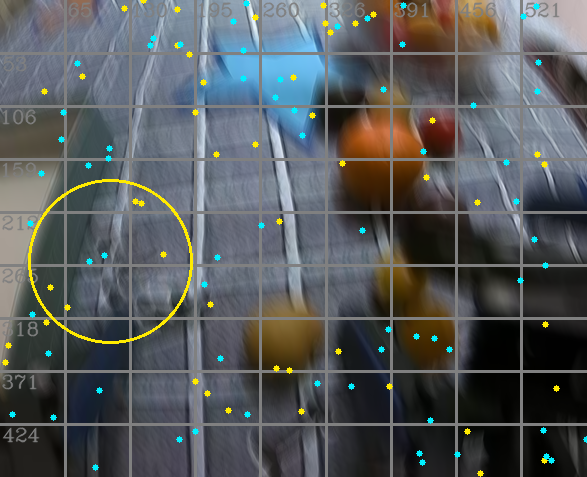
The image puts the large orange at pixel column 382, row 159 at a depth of 0.133 metres.
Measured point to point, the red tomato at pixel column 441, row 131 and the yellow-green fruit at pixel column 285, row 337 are 0.126 metres apart.
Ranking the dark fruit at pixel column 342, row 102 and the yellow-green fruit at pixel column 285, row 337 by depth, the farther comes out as the dark fruit.
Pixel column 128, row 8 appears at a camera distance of 0.282 metres.
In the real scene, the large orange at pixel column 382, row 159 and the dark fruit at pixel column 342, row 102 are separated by 0.051 metres, point to point.
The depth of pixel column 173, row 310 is 0.127 metres.
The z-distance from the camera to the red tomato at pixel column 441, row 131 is 0.159 metres.
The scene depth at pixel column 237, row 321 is 0.127 metres.
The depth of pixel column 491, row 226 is 0.149 metres.
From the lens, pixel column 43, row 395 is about 0.059 metres away.
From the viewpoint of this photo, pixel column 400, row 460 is 0.102 metres away.
